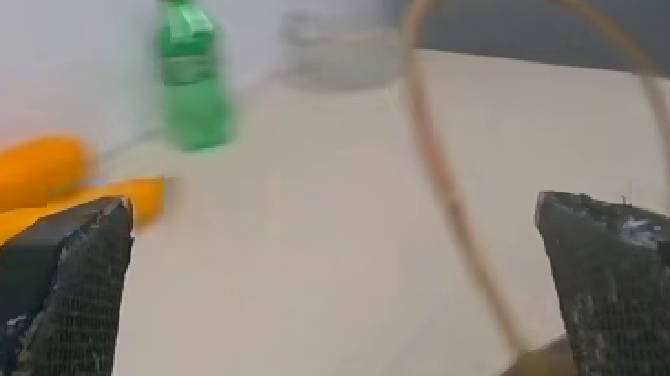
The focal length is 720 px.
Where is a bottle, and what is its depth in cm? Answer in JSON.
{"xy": [198, 112], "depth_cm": 68.4}
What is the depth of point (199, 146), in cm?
69.9
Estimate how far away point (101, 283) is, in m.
0.09
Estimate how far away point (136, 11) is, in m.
0.70
